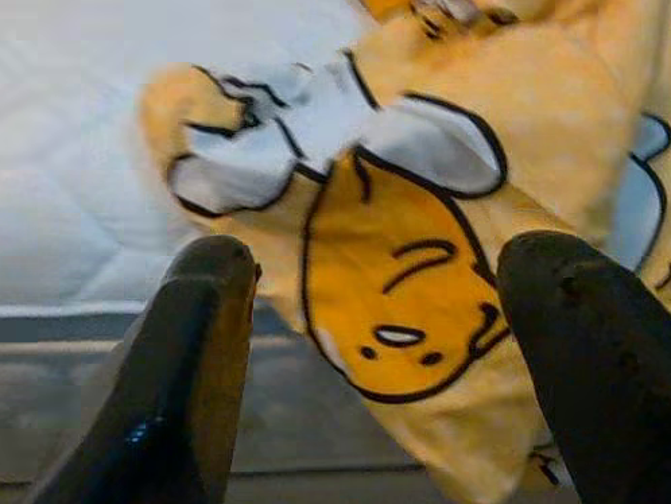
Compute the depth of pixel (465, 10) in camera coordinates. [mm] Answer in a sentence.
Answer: It's about 422 millimetres away.
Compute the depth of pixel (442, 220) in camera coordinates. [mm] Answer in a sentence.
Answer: It's about 333 millimetres away.
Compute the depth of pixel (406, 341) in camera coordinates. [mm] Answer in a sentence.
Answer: It's about 328 millimetres away.
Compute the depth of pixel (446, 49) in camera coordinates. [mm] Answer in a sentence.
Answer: It's about 430 millimetres away.
